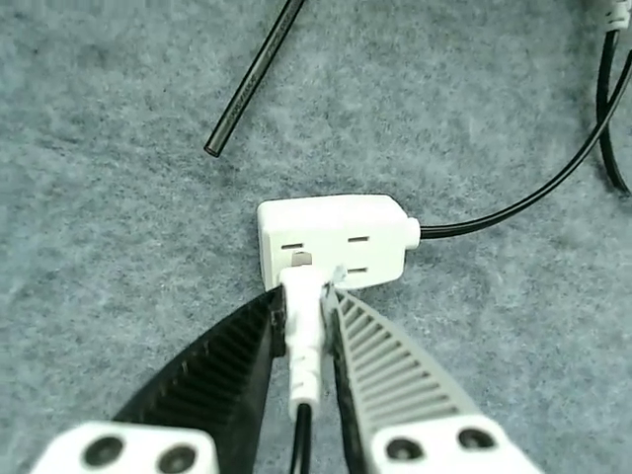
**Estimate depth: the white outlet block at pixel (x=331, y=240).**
About 5.8 in

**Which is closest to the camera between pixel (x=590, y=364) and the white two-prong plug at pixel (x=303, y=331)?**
The white two-prong plug at pixel (x=303, y=331)

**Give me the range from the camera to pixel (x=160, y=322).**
About 6.3 in

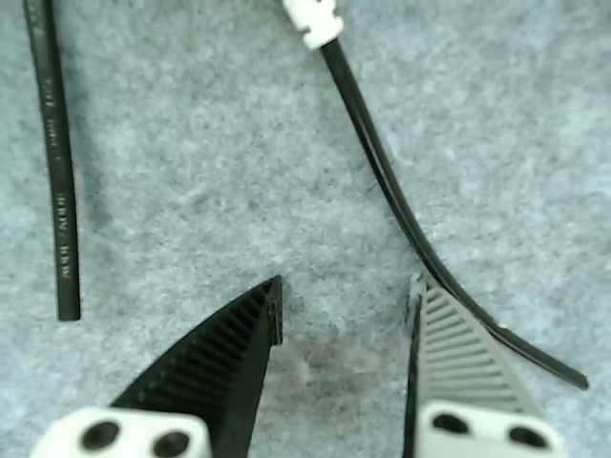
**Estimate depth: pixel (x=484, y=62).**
About 3.8 in

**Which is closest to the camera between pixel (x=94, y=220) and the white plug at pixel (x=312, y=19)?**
The white plug at pixel (x=312, y=19)

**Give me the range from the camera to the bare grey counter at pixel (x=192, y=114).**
About 4.0 in

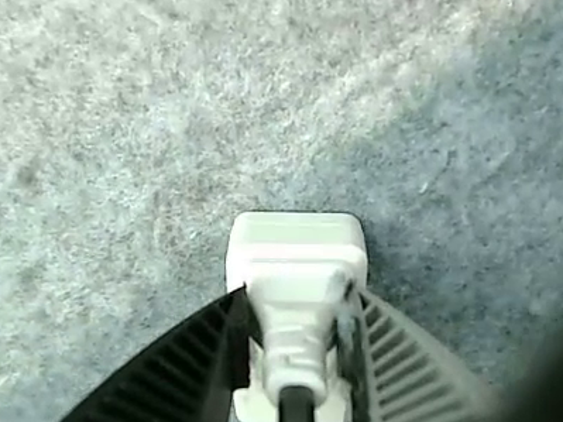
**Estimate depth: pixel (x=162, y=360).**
About 4.0 in

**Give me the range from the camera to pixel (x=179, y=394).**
About 3.9 in

